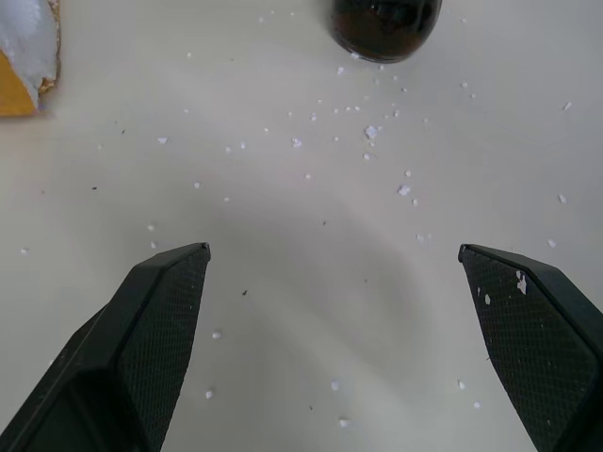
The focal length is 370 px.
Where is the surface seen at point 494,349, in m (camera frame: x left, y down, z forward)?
(-0.045, 0.029, 0.086)

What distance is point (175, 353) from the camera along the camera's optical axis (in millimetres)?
77

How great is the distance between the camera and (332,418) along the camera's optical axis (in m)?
0.130

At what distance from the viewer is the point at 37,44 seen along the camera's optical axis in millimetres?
166

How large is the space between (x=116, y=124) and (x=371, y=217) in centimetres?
12.7

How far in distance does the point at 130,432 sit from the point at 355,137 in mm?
160

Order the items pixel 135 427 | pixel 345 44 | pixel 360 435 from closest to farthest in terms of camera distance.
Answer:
pixel 135 427 < pixel 360 435 < pixel 345 44

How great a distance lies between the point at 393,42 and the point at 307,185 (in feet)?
0.294

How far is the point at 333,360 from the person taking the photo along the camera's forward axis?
0.139 metres

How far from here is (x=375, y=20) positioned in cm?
18.3

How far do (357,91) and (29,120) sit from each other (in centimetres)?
16.3

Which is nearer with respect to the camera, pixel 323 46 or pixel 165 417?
pixel 165 417

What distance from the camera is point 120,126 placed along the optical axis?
0.174m

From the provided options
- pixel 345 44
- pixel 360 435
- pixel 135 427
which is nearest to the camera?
pixel 135 427

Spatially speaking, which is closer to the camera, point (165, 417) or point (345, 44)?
point (165, 417)

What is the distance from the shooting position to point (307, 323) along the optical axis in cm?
14.3

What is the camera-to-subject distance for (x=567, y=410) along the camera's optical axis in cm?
6.3

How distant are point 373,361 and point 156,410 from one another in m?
0.092

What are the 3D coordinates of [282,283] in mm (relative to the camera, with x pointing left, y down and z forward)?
(8, 23, 147)

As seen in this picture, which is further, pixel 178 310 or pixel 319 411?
pixel 319 411

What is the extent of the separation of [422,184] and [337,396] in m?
0.106

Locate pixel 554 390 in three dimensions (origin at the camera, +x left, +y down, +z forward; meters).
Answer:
(-0.045, 0.029, 0.066)

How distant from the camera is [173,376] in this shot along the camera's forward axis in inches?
2.98
